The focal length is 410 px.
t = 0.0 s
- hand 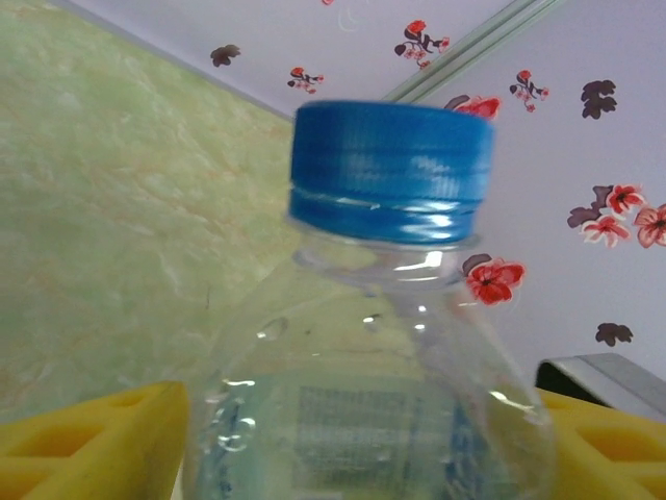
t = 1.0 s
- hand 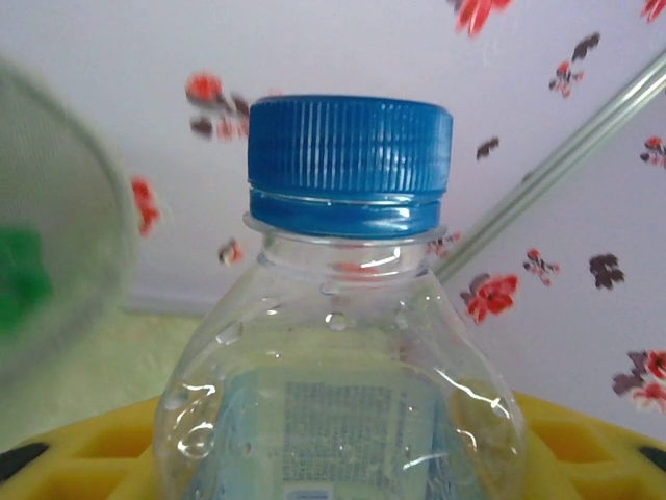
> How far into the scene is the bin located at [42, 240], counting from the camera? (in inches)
about 10.4 in
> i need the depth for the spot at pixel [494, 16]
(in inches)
about 18.3 in
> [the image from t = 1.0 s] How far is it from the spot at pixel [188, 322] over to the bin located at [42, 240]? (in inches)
about 12.7 in
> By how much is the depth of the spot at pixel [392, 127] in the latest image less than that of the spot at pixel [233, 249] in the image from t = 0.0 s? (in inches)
14.4 in
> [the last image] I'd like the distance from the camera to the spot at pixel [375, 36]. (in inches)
about 16.8 in
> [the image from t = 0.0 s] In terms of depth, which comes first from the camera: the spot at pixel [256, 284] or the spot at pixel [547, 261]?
the spot at pixel [256, 284]
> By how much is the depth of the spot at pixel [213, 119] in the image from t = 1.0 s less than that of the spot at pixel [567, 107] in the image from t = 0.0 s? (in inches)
7.3 in
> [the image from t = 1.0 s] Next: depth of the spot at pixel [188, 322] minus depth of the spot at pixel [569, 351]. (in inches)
about -3.8 in
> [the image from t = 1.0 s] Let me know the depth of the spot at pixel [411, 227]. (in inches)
about 2.8 in
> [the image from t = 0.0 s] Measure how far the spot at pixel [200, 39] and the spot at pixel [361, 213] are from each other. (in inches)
about 21.7 in
